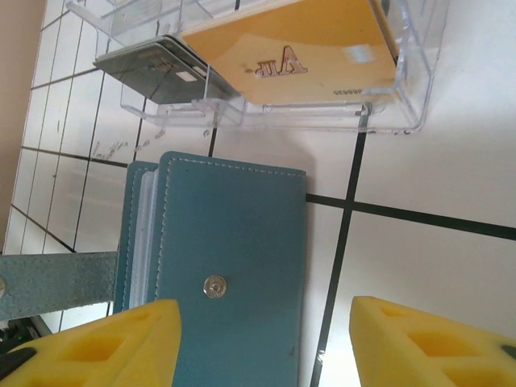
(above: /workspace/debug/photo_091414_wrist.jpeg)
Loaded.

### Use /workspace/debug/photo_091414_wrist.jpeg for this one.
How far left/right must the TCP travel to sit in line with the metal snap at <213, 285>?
Estimate: 2cm to the left.

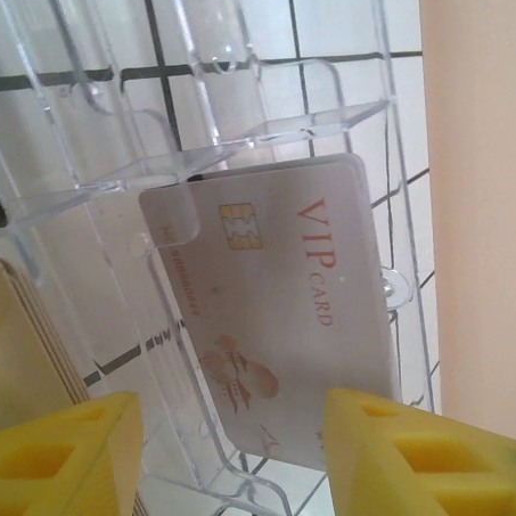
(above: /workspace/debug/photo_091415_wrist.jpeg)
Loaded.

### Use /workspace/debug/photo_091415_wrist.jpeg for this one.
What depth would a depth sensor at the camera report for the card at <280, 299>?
About 10cm.

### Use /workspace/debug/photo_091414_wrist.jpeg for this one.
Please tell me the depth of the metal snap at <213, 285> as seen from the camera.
Estimated at 12cm.

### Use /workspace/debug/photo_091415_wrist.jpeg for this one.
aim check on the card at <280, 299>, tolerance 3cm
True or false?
true

